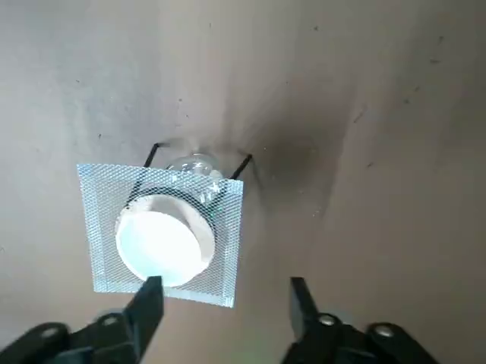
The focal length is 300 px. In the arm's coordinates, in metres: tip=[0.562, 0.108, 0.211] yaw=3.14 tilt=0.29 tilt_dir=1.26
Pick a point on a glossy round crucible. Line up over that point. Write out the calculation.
Glossy round crucible: pixel (163, 243)
Going straight down, the gripper lands at: (241, 218)
Gap right in the picture ~ -0.059 m
Gap up in the picture ~ -0.019 m
Picture right, in the arm's axes = (cos(yaw), sin(yaw)) = (cos(3.14), sin(3.14)) = (-1.000, 0.002)
Picture up, in the arm's axes = (-sin(yaw), cos(yaw)) = (-0.002, -1.000)
Move = gap right * picture right + gap up * picture up = -0.059 * (-1.000, 0.002) + (-0.019) * (-0.002, -1.000) = (0.059, 0.019) m
Target = tip + move = (0.562, 0.108) + (0.059, 0.019) = (0.621, 0.127) m
Length of the move = sqrt(0.059**2 + 0.019**2) = 0.062 m
Lined up before the move (within 0.02 m)? 0.062 >= 0.02, so no
